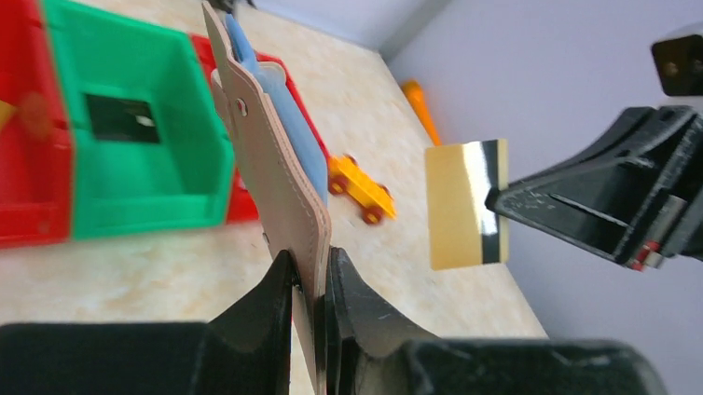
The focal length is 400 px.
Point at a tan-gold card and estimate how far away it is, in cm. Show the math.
Pixel: (465, 167)
Endpoints: (465, 143), (472, 265)
Apparent size = √((472 - 465)² + (265 - 143)²) = 122 px
True size ≈ 8.2 cm
Distance from the camera = focal length · true size / apparent size = 400 · 8.2 / 122 = 26.9 cm
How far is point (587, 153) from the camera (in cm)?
26.6
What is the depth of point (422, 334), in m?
0.078
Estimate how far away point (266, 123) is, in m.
0.120
